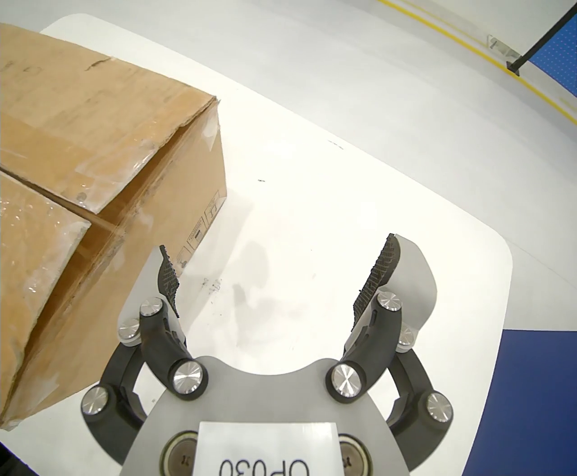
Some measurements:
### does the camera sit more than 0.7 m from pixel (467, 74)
Yes.

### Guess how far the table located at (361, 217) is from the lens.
Close to 0.32 m.

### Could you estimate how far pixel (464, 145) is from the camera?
1.29 m or so.

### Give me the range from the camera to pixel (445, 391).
Maybe 0.26 m.

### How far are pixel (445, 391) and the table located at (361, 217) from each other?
Best guess: 0.26 m.

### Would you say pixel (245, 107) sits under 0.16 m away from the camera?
No.

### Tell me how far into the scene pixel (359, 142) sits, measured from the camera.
Around 1.18 m.

